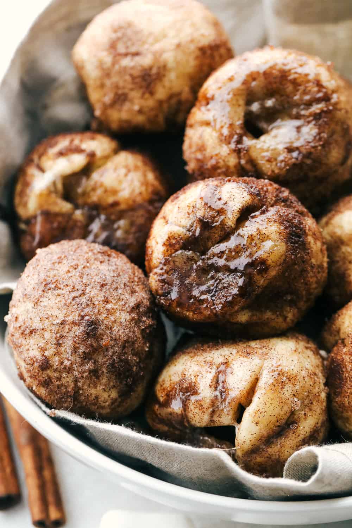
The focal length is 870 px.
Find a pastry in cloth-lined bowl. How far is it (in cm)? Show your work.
Location: (236, 257)
Edge pixels: (147, 246), (326, 270)
Size in the image = √((326 − 147)² + (270 − 246)²) = 181 px
Physical size ≈ 6.6 cm
Depth = focal length × physical size / size in the image = 870 × 6.6 / 181 = 31.7 cm
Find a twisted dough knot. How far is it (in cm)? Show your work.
Location: (246, 390)
Edge pixels: (155, 389), (325, 403)
Size in the image = √((325 − 155)² + (403 − 389)²) = 171 px
Physical size ≈ 6.1 cm
Depth = focal length × physical size / size in the image = 870 × 6.1 / 171 = 31.0 cm
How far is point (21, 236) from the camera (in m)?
0.373
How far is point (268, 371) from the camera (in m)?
0.306
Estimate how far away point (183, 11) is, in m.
0.374
